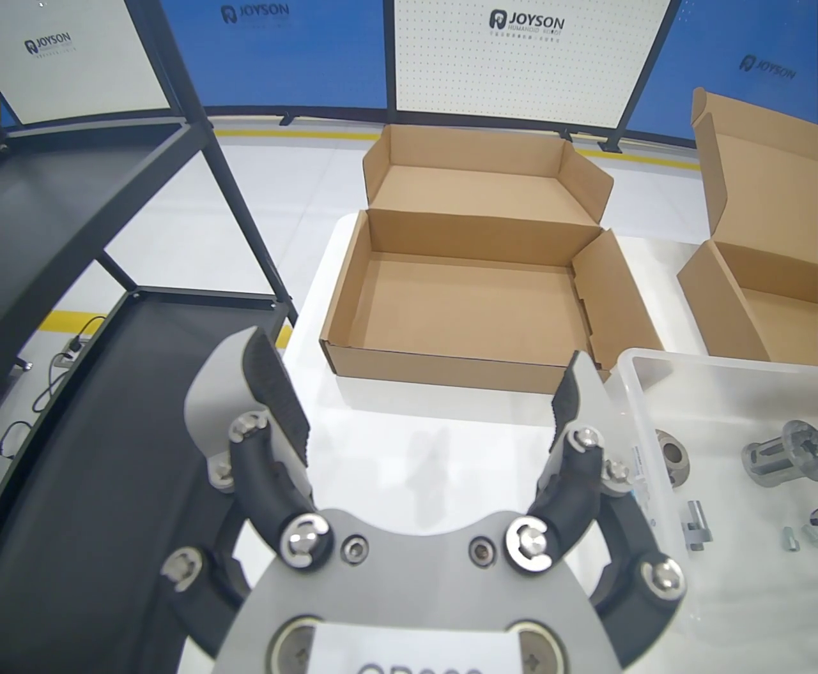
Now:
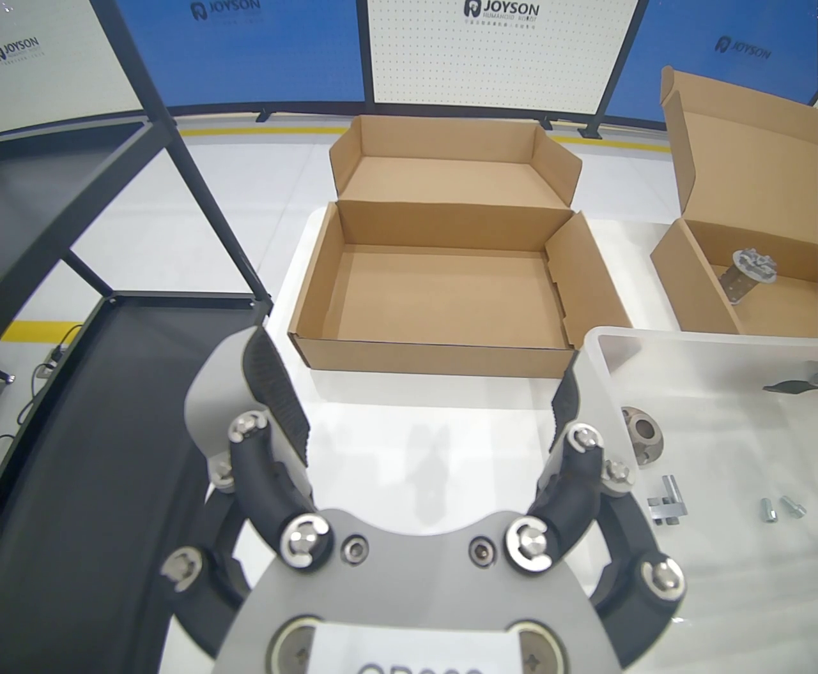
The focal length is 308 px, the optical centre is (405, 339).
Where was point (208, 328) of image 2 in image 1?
[228, 327]
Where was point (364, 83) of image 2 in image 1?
[387, 90]
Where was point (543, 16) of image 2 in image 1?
[568, 30]
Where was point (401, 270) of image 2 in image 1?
[426, 280]
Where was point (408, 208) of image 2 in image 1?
[437, 218]
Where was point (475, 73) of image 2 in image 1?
[498, 84]
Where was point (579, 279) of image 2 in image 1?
[609, 297]
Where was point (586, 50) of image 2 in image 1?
[611, 65]
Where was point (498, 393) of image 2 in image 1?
[523, 409]
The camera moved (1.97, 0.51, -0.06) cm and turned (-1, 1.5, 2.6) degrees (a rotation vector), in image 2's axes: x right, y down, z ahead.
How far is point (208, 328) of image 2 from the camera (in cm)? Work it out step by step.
Same point in image 1: (228, 327)
Lens distortion: small
Corrected for the turn = (228, 327) rotated by (1, -1.5, -2.6) degrees = (217, 330)
Disparity in x = 217 - 208 = 9 px, too small to triangulate
Estimated depth ≈ 55.3 cm
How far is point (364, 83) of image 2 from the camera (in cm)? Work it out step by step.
Same point in image 1: (387, 90)
Lens distortion: too large to triangulate
Estimated depth ≈ 144.7 cm
